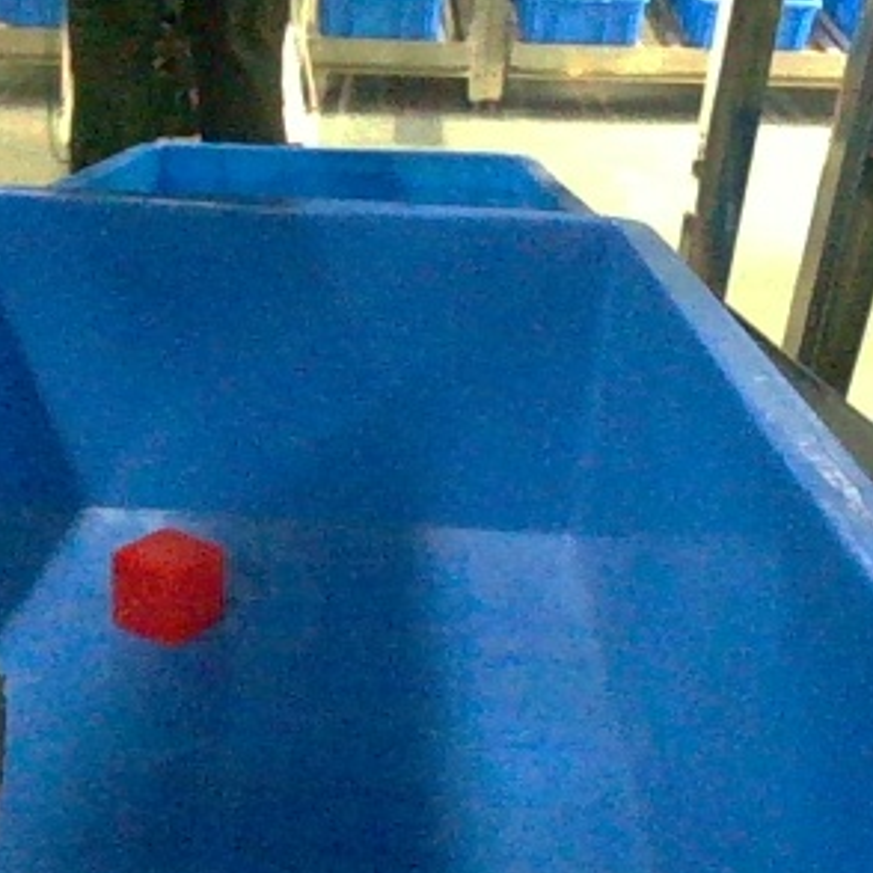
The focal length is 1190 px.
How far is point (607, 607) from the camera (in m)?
0.516
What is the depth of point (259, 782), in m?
0.435
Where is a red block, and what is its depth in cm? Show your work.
Location: (170, 574)
Edges: (169, 530), (169, 642)
Apparent span = 642 - 530 = 112 px
Real span ≈ 5.0 cm
Distance from the camera = focal length · real span / apparent span = 1190 · 5.0 / 112 = 53.1 cm
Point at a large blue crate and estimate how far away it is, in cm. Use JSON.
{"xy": [500, 785], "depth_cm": 43.8}
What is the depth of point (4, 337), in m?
0.603
